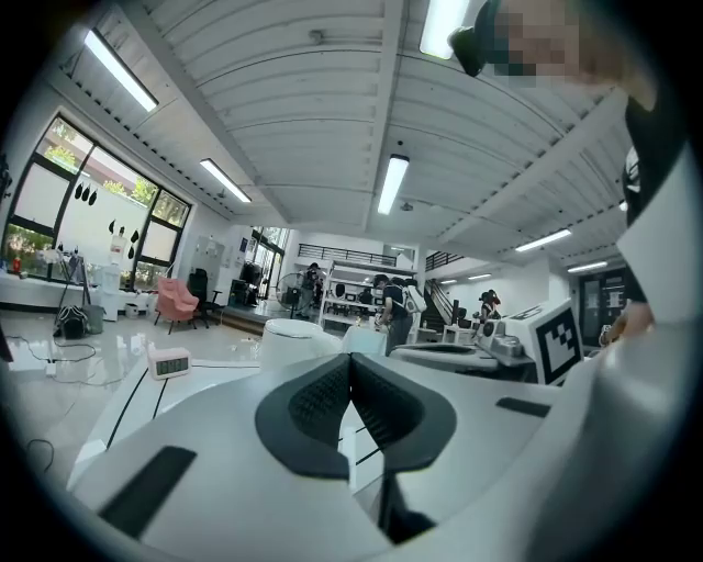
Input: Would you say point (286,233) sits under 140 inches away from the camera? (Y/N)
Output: N
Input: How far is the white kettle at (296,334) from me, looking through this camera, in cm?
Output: 30.3 centimetres
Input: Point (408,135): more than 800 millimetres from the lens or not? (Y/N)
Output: Y
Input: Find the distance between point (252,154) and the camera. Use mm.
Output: 1855 millimetres
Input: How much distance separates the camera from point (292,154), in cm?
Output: 187.2 centimetres
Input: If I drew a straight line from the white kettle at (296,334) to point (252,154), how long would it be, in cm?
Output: 274.7 centimetres
